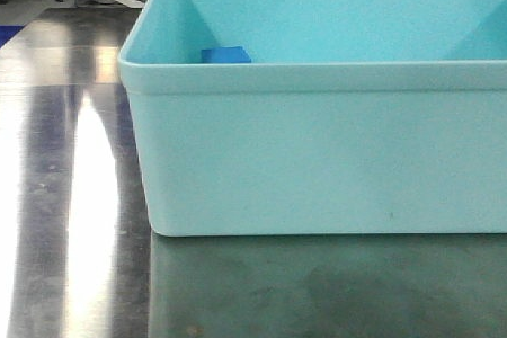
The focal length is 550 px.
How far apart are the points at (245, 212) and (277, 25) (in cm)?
23.3
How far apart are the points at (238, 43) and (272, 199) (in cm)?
22.8
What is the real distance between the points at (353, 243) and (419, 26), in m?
0.251
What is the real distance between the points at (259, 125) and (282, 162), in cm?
2.4
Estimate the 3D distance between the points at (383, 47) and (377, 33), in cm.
1.4
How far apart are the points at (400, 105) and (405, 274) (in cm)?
10.2
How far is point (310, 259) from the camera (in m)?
0.295
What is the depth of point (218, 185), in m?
0.276
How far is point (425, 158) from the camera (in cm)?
27.3
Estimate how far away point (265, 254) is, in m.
0.294
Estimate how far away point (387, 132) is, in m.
0.265
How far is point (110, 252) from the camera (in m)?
0.283
